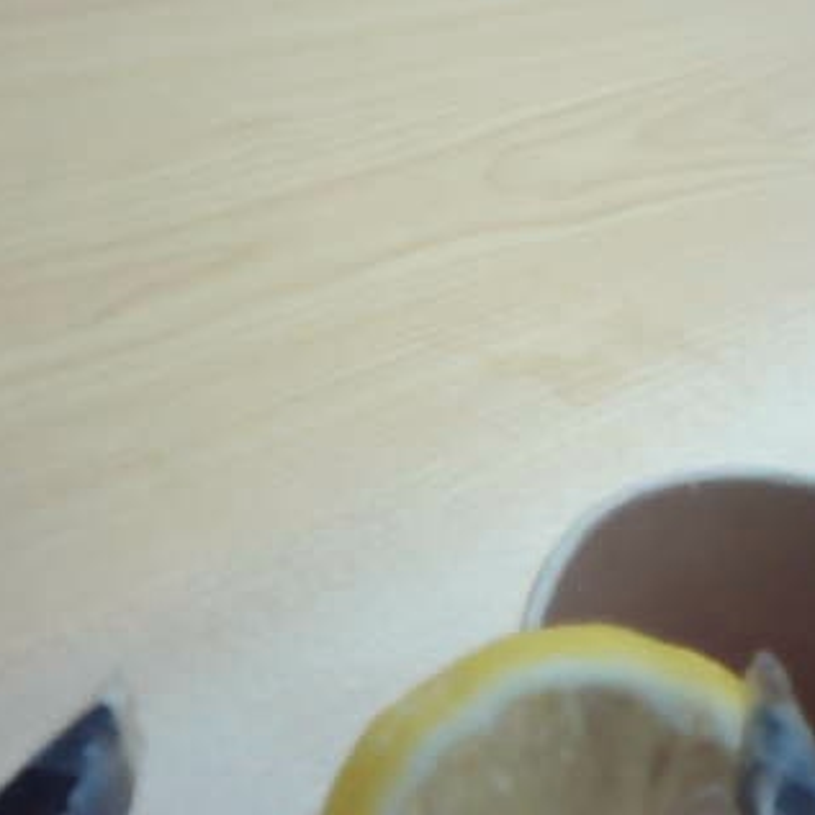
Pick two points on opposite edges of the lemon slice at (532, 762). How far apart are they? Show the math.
Actual size ≈ 3.7 cm
Edges: (345, 762), (734, 762)
Apparent size = 734 - 345 = 389 px
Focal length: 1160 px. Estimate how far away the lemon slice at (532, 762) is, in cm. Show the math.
Distance from the camera = focal length * actual size / apparent size = 1160 * 3.7 / 389 = 11.0 cm
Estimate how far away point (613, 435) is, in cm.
29.5
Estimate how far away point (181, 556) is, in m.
0.24
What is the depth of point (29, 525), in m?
0.24
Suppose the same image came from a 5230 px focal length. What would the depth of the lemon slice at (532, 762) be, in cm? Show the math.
Distance from the camera = focal length * actual size / apparent size = 5230 * 3.7 / 389 = 49.7 cm
